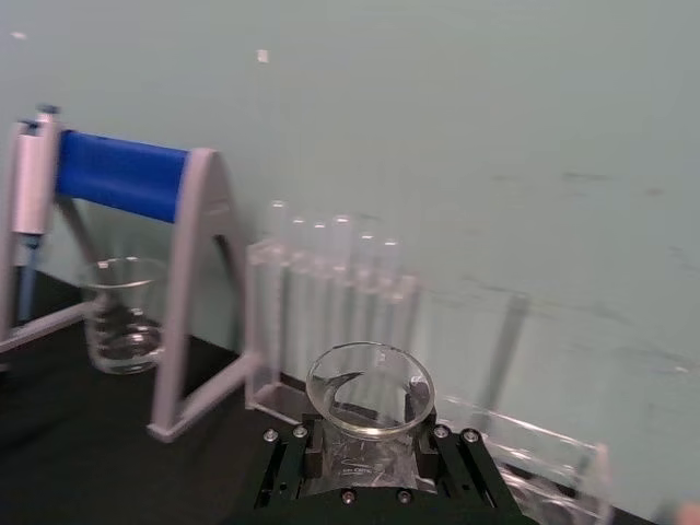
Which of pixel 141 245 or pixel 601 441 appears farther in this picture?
pixel 141 245

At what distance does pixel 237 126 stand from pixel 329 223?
17.5 cm

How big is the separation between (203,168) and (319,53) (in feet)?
0.49

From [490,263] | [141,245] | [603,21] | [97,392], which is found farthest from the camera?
[141,245]

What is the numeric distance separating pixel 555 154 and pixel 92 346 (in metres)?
0.52

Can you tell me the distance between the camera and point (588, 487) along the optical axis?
37.4cm

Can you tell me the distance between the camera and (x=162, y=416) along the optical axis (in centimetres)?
40.9

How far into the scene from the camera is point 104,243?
639 mm

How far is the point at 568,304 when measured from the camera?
0.35m

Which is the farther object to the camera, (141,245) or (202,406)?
(141,245)

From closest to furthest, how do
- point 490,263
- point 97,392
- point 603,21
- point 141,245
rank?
point 603,21
point 490,263
point 97,392
point 141,245

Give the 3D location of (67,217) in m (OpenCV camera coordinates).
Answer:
(-0.361, -0.059, 0.551)

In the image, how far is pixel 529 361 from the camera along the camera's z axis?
15.17 inches

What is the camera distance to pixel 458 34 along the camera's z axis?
335mm

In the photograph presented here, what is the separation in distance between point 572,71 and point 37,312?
709 mm

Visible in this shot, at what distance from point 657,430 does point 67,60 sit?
2.535 ft

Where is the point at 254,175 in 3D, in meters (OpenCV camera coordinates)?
(-0.102, -0.096, 0.471)

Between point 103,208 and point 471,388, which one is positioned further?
point 103,208

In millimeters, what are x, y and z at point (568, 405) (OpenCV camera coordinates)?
(197, 127, 381)

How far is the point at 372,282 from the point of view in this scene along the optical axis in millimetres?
371

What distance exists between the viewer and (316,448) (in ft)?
0.46

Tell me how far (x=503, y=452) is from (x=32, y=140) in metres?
0.56

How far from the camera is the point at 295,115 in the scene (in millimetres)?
425
